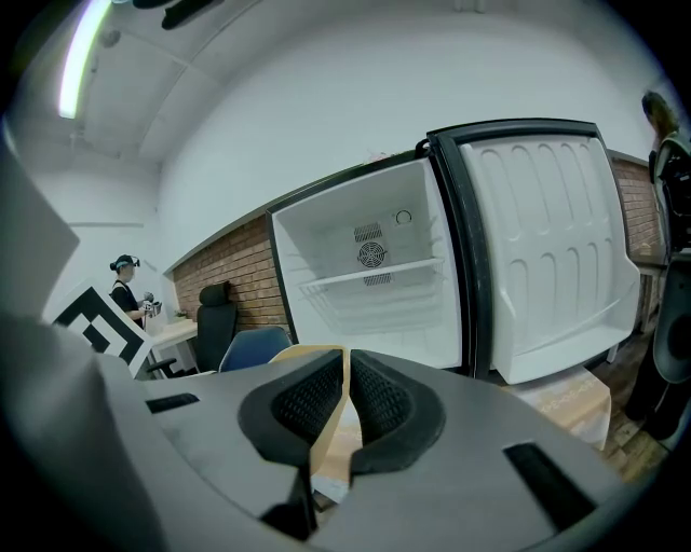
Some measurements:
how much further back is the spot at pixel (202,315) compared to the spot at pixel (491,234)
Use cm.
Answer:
85.1
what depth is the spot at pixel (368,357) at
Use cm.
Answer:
9.1
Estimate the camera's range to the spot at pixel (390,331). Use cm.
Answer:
51.0
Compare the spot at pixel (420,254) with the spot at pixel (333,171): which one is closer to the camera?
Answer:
spot at pixel (420,254)
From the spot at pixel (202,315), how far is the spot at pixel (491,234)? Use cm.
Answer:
166.9
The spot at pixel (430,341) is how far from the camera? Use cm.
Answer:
39.3
